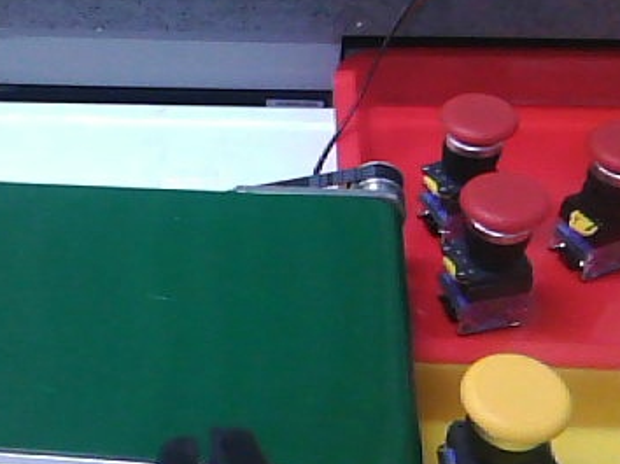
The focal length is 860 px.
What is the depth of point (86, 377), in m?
0.331
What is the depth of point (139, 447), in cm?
30.9
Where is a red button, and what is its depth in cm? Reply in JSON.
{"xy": [479, 119], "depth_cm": 42.3}
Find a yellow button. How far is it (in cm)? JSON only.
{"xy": [514, 396], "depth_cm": 30.6}
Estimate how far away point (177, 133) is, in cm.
55.4
